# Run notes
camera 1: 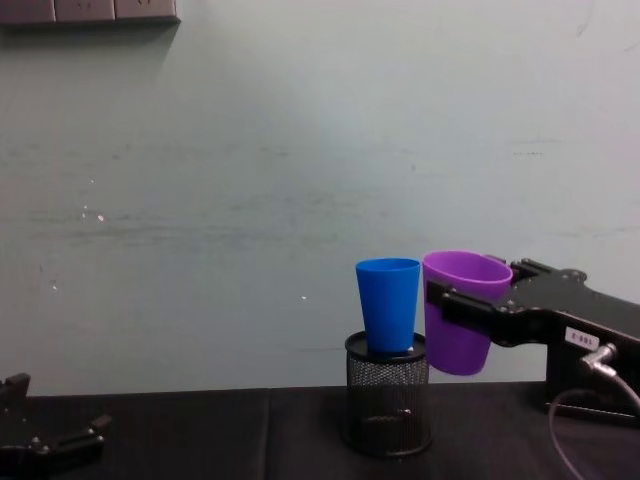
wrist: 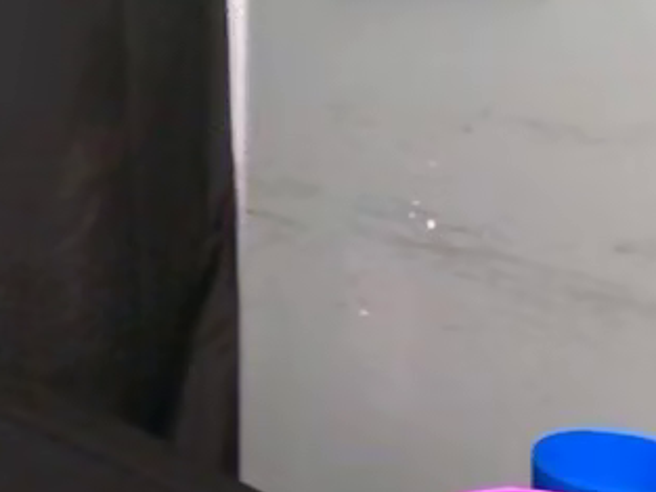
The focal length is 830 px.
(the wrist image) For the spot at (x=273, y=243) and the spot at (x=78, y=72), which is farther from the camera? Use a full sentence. Seen from the camera, of the spot at (x=273, y=243) and the spot at (x=78, y=72) the further one is the spot at (x=273, y=243).
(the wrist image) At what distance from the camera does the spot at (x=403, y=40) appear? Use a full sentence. From the lens, the spot at (x=403, y=40) is about 86.1 cm away.
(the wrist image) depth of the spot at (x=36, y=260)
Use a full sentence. The picture puts the spot at (x=36, y=260) at a depth of 90.4 cm.
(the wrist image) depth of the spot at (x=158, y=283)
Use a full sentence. The spot at (x=158, y=283) sits 100.1 cm from the camera.
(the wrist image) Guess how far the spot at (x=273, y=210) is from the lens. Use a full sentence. Relative to the camera, the spot at (x=273, y=210) sits at a depth of 103.1 cm.
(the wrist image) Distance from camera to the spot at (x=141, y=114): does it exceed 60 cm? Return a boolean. True
